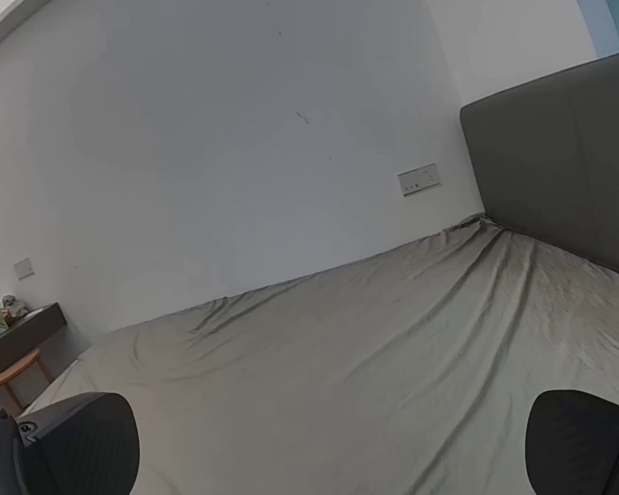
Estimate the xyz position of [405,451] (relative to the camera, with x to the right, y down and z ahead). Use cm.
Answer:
(14.4, 32.5, 47.3)

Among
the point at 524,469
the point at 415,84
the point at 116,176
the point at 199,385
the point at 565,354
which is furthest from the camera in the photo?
the point at 116,176

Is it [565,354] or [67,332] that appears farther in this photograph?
[67,332]

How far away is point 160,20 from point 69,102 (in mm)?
614

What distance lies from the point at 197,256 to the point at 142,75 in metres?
0.877

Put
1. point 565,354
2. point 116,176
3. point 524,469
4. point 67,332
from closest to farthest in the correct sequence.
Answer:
1. point 524,469
2. point 565,354
3. point 116,176
4. point 67,332

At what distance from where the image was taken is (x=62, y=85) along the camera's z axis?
1344 millimetres

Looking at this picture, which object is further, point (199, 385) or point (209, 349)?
point (209, 349)

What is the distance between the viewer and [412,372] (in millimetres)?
659

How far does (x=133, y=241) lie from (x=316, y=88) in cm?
108.9

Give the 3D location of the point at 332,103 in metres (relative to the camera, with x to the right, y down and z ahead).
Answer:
(0.091, -0.598, 1.346)

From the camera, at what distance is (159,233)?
150.9 centimetres

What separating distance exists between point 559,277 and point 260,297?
1108 mm

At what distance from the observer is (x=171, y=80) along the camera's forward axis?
1340 millimetres

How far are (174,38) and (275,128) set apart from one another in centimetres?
64.9

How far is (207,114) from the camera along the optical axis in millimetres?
1375

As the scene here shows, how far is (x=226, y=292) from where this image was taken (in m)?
1.566

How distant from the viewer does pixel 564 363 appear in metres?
0.481

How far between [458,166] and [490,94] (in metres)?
0.384

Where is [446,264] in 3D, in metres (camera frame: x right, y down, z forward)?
(0.461, 0.062, 1.105)

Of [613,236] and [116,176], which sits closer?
[613,236]

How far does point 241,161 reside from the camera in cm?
141.9

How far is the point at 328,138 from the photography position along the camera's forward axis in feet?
4.539
